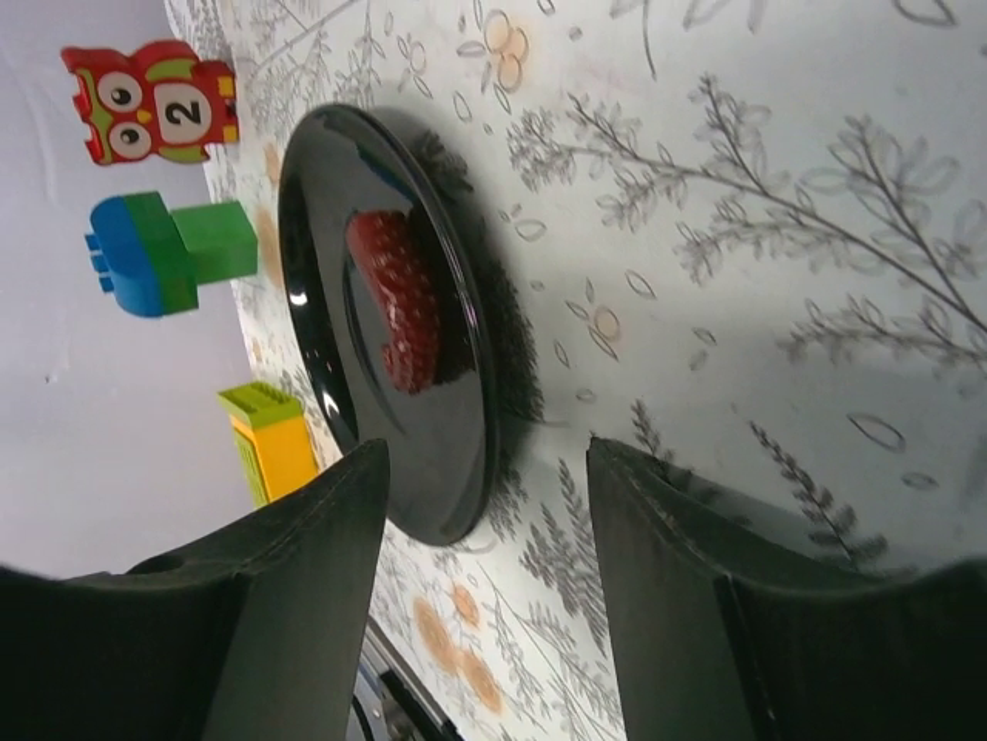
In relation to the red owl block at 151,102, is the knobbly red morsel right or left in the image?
right
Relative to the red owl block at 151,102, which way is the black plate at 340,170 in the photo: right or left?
right
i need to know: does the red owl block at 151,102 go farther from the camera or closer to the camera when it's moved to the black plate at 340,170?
closer
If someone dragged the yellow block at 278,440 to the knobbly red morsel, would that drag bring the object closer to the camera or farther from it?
closer
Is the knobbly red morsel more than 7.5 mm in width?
yes
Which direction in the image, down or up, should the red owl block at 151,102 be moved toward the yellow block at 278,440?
down
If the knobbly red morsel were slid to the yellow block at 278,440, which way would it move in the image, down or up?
down
